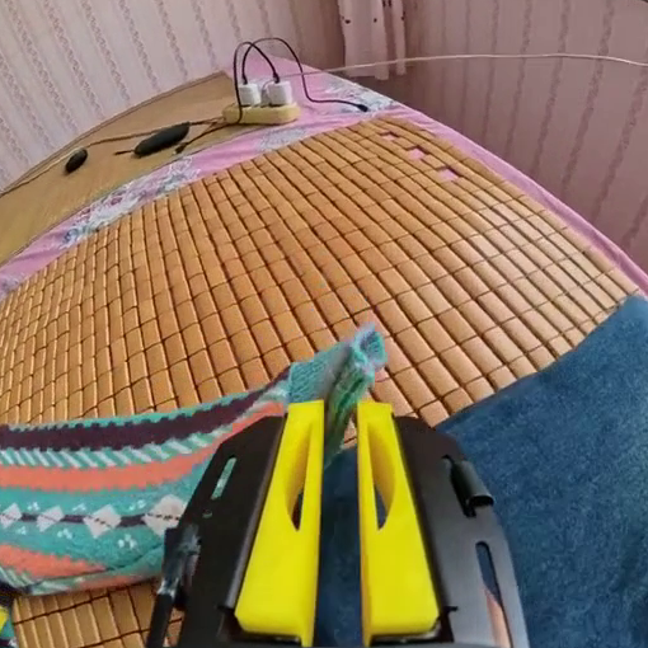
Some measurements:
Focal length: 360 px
[request] Which is closest to the camera between the surface at (191, 155) and the surface at (144, 494)?
[reply] surface at (144, 494)
[request] Which is closest to the camera between the surface at (231, 365) and the surface at (571, 591)?
[reply] surface at (571, 591)
[request] Which is closest to the camera between the surface at (193, 407) and the surface at (416, 602)?
[reply] surface at (416, 602)
[request] Camera distance of the surface at (188, 388) (centimetres)? Number only.
[reply] 33.1
[request] How much is the distance from the surface at (191, 155) to the surface at (231, 365) (centimetres)? Number only.
[reply] 58.1
